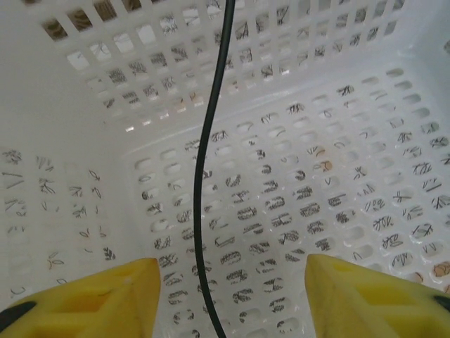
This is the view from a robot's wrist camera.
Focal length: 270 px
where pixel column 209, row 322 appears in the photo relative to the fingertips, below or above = below
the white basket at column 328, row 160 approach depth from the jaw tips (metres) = 0.07
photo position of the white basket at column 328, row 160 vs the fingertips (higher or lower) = higher
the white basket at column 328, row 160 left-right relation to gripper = right
